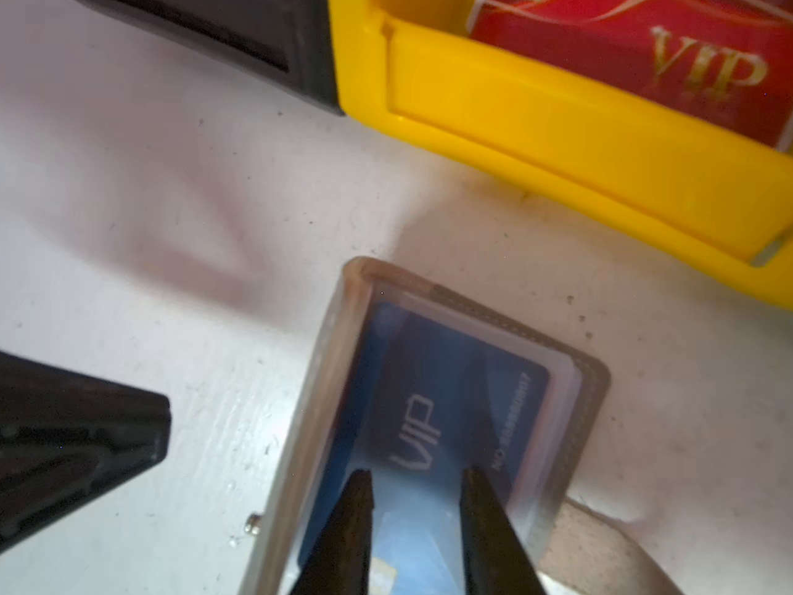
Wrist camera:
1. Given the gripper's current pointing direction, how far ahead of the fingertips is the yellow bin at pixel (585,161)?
Approximately 29 mm.
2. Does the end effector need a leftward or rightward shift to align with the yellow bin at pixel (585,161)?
Pretty sure it's right.
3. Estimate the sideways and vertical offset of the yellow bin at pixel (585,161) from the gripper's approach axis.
Go 39 mm right and 63 mm up.
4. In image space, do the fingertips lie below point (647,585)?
No.
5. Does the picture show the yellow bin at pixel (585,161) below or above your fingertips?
The yellow bin at pixel (585,161) appears above the fingertips in the picture.
